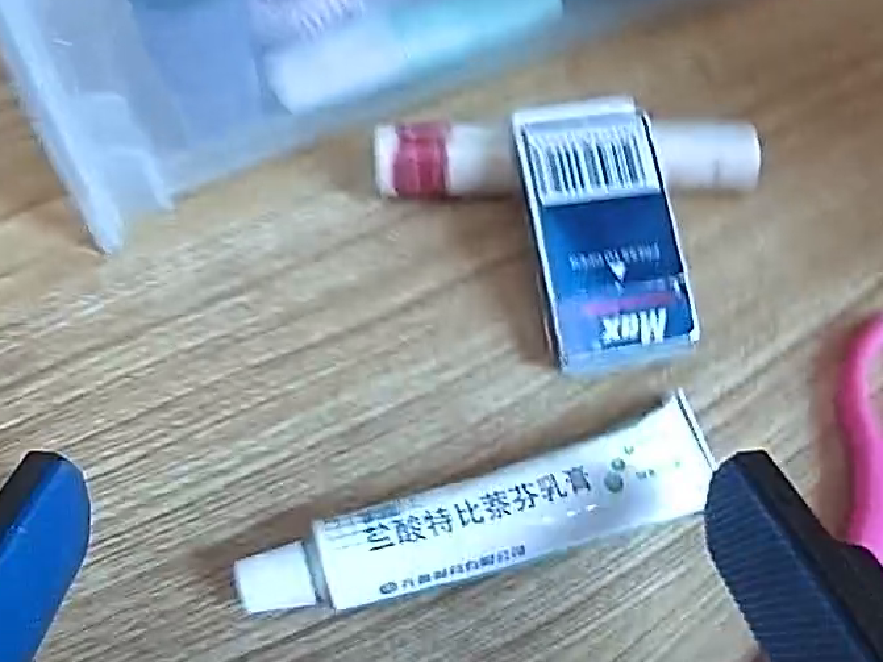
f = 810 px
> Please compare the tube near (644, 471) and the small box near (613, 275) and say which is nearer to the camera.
The tube is in front.
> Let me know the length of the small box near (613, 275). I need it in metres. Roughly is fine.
Estimated 0.05 metres.
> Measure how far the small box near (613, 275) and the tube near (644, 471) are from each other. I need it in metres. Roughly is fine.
Straight line: 0.04 metres.
